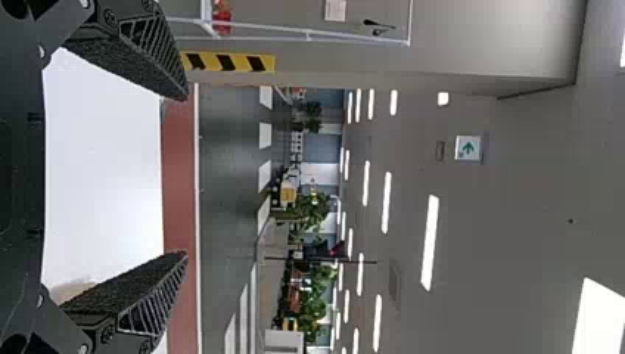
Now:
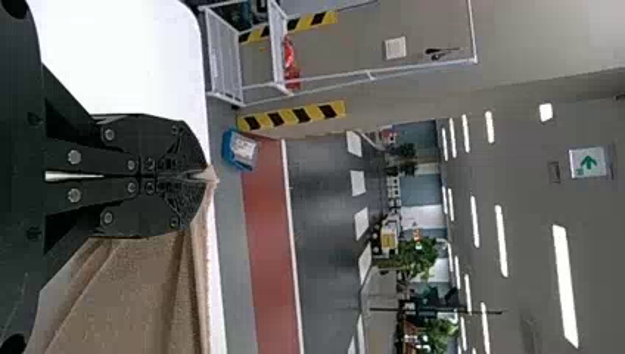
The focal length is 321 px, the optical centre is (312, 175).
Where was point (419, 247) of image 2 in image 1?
[315, 202]
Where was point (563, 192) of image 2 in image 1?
[445, 170]
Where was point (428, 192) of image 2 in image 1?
[327, 151]
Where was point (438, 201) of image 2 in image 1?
[335, 160]
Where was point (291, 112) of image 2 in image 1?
[214, 57]
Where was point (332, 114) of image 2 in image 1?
[260, 68]
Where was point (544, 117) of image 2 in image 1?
[441, 102]
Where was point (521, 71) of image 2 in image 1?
[441, 62]
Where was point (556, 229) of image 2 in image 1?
[432, 198]
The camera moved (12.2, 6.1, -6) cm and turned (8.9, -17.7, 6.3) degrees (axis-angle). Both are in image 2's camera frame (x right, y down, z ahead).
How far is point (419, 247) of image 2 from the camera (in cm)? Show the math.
In image 1: (315, 202)
Lens distortion: small
Corrected for the turn = (315, 202) rotated by (-8.9, 17.7, -6.3) degrees = (425, 250)
Shift in x = 425 - 419 = 6 px, too small to triangulate
Depth by eye ≈ 900.3 cm
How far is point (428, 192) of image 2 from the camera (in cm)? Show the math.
In image 1: (327, 151)
Lens distortion: small
Corrected for the turn = (327, 151) rotated by (-8.9, 17.7, -6.3) degrees = (431, 194)
Shift in x = 431 - 428 = 3 px, too small to triangulate
Depth by eye ≈ 1289.9 cm
